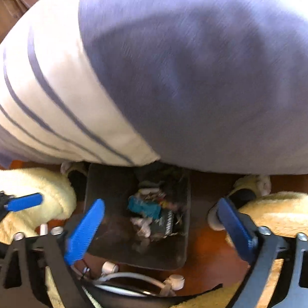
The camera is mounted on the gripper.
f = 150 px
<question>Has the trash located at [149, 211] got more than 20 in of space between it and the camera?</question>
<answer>no</answer>
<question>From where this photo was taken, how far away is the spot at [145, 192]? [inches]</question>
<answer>The spot at [145, 192] sits about 18.3 in away.</answer>
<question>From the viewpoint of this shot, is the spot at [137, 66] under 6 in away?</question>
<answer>yes</answer>
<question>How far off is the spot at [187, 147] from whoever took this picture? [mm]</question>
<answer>The spot at [187, 147] sits about 158 mm away.</answer>
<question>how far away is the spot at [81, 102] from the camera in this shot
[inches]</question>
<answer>Roughly 4.0 in.</answer>
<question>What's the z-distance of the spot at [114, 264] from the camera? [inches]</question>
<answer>Roughly 15.6 in from the viewpoint.</answer>
